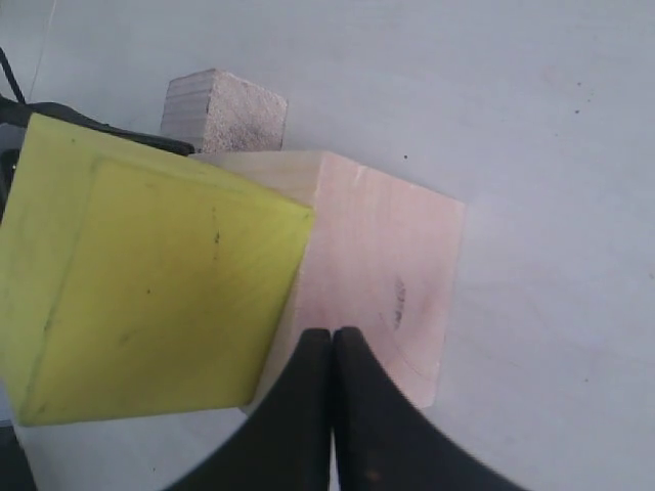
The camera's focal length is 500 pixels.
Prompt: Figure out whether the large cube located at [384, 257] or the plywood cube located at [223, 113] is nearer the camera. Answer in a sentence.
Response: Comparing the plywood cube located at [223, 113] and the large cube located at [384, 257], the smaller distance from the camera belongs to the large cube.

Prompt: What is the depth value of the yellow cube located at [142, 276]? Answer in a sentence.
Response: The depth of the yellow cube located at [142, 276] is 11.7 centimeters.

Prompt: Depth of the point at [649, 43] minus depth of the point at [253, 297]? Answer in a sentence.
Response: Relative to the point at [253, 297], the point at [649, 43] is further back by 2.4 centimeters.

